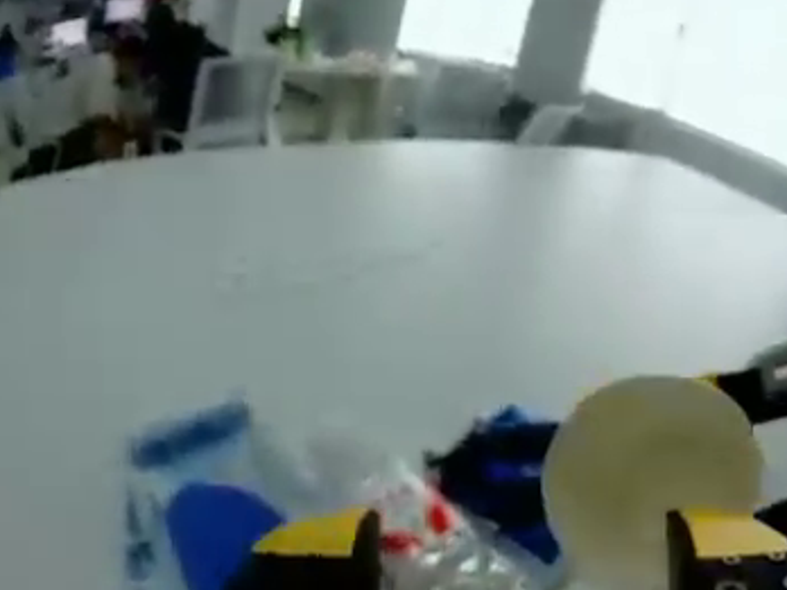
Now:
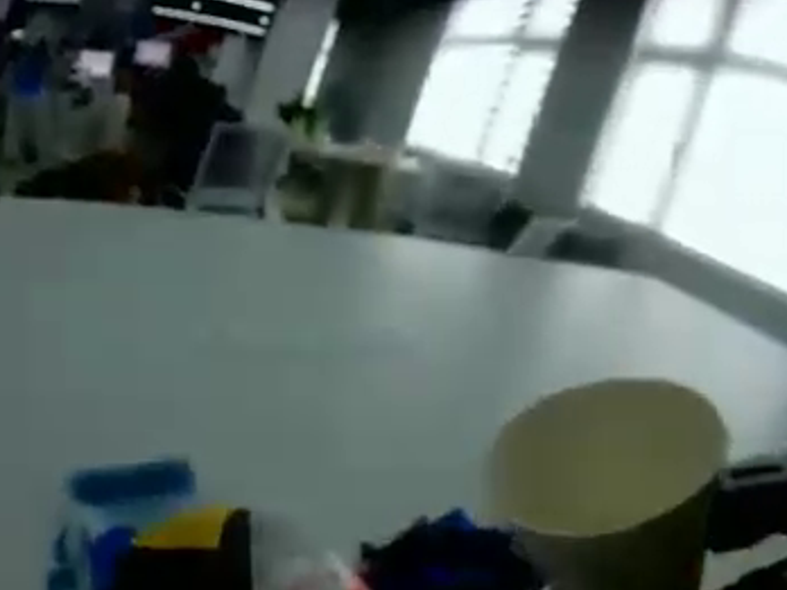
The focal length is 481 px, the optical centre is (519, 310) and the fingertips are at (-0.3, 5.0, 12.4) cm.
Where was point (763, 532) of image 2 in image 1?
out of view
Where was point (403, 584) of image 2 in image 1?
[473, 486]
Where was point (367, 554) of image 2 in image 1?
[433, 463]
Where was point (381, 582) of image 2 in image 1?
[452, 488]
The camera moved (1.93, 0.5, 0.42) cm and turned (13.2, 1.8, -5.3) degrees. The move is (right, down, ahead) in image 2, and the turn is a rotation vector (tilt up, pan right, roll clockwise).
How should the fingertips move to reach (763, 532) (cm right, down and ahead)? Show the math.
Match in image 1: out of view, so can't triangulate
Depth by eye ≈ 18.1 cm
Right of the camera ≈ 11.1 cm
Down from the camera ≈ 10.1 cm
From the fingertips = (right, down, depth) − fingertips = (11.1, 10.1, 18.1) − (-0.3, 5.0, 12.4) = (11.4, 5.1, 5.7) cm
Between the fingers? no
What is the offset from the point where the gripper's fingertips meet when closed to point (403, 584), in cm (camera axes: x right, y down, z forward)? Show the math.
Match in image 1: (473, 486)
Lens distortion: too large to triangulate
Depth by eye ≈ 25.2 cm
Right of the camera ≈ -7.0 cm
Down from the camera ≈ 16.6 cm
From the fingertips = (right, down, depth) − fingertips = (-7.0, 16.6, 25.2) − (-0.3, 5.0, 12.4) = (-6.7, 11.6, 12.8) cm
Between the fingers? no
